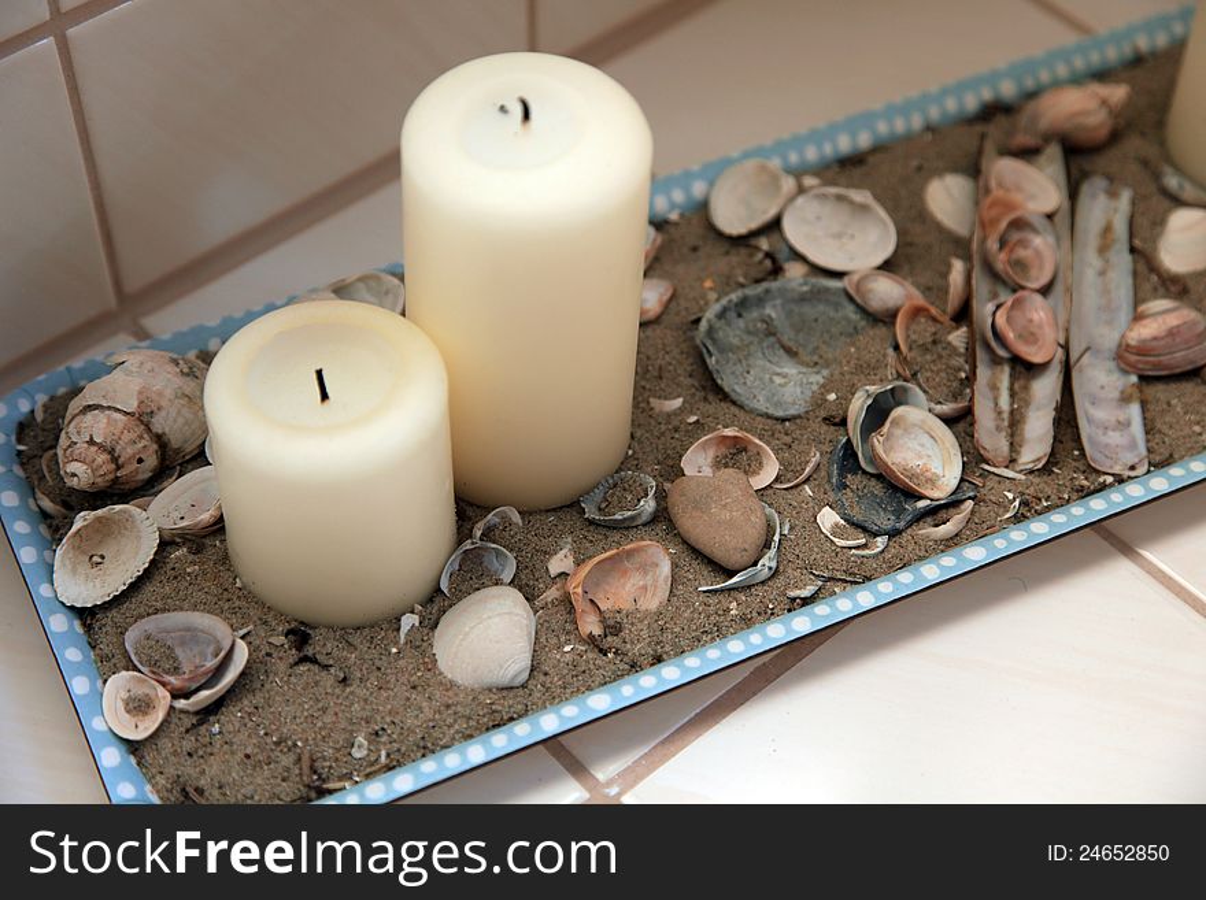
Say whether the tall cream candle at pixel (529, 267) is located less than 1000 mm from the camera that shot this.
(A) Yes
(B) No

(A) Yes

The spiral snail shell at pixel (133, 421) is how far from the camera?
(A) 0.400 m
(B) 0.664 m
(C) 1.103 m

(B) 0.664 m

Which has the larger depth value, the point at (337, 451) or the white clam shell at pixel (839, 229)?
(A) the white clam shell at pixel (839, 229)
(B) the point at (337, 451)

(A) the white clam shell at pixel (839, 229)

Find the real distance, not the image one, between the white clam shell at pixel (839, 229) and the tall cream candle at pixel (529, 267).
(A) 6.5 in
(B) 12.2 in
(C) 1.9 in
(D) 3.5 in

(A) 6.5 in

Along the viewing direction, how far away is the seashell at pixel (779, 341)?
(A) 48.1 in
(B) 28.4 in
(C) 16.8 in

(B) 28.4 in

